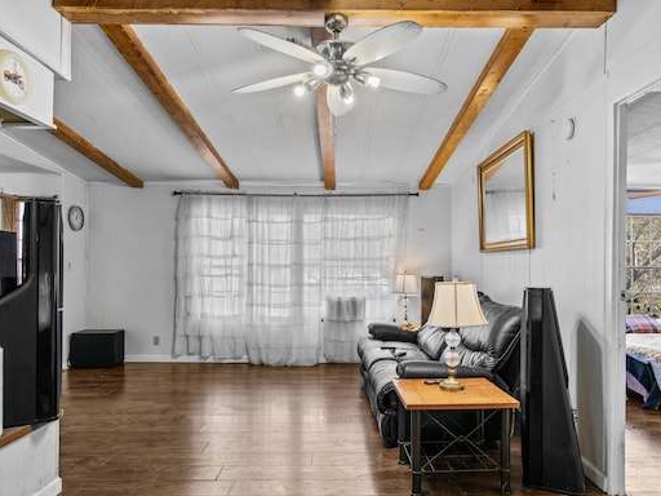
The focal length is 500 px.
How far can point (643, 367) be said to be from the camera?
4379 millimetres

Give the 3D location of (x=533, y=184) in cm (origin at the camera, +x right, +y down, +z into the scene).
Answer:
(150, -47, 364)

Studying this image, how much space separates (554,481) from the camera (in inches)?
103

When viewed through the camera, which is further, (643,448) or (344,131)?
(344,131)

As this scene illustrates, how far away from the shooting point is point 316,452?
3.30 meters

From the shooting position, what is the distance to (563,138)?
10.4 ft

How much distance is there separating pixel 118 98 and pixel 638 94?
376 cm

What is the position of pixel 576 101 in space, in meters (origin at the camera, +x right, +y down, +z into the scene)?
(1.50, -0.89, 3.01)

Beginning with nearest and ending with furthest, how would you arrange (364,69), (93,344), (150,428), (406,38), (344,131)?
(406,38) < (364,69) < (150,428) < (344,131) < (93,344)

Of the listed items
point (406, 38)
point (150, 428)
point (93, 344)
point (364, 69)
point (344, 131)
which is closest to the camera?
point (406, 38)

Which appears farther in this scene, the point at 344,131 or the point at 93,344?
the point at 93,344

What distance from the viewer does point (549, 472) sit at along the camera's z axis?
2.64 m

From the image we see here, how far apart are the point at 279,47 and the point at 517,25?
4.28 feet

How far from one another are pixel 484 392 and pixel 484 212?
8.13 feet

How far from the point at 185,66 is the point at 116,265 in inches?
155

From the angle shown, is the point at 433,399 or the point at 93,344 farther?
the point at 93,344

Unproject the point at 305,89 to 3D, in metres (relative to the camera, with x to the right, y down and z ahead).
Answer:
(-0.15, -0.94, 2.98)

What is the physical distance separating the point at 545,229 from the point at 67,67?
3129 millimetres

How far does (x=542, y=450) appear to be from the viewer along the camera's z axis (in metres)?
2.64

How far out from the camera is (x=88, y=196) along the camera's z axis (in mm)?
6710

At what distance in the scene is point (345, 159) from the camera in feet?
18.5

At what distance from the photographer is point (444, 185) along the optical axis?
670 cm

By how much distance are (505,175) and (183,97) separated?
9.07ft
